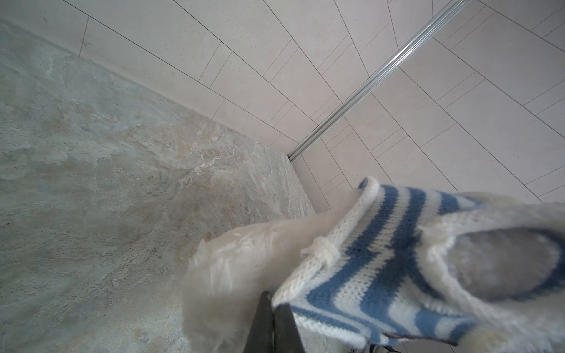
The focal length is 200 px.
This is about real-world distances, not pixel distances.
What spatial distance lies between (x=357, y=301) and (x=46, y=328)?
0.30 metres

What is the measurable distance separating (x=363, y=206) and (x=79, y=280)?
12.59 inches

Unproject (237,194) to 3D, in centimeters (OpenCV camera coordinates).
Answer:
(-9.6, 1.6, 53.0)

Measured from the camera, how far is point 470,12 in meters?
0.66

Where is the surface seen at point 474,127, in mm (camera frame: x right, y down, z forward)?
(637, -177, 620)

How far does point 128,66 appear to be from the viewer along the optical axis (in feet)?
1.57

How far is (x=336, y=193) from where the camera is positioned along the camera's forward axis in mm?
865

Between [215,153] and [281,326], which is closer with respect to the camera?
[281,326]

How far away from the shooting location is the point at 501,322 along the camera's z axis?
0.07 metres

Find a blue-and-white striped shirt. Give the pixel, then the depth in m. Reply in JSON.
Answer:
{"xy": [382, 254], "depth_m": 0.084}

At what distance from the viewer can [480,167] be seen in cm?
60.0

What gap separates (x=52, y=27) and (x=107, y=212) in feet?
1.27

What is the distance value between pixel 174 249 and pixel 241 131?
54.2 centimetres

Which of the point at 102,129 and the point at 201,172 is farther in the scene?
the point at 201,172

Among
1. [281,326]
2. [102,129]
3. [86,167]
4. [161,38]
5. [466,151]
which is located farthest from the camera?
[466,151]

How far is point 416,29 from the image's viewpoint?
706 mm

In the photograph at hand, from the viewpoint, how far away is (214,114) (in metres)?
0.68

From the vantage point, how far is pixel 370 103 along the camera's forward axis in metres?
0.82
